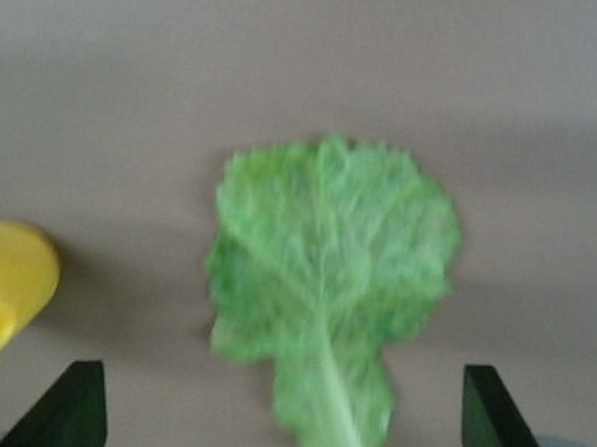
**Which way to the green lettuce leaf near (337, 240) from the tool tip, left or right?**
Hmm, right.

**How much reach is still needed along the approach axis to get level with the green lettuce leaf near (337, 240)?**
Still 112 mm.

